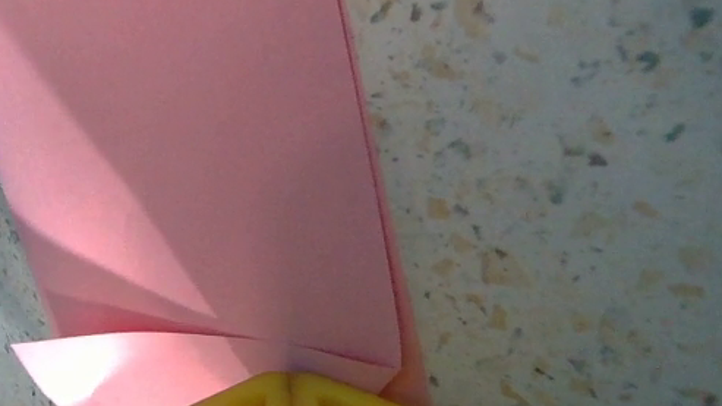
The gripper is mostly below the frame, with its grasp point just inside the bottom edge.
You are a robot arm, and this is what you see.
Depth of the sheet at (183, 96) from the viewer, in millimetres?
92
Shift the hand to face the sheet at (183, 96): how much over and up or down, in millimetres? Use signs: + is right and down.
[-18, -45]
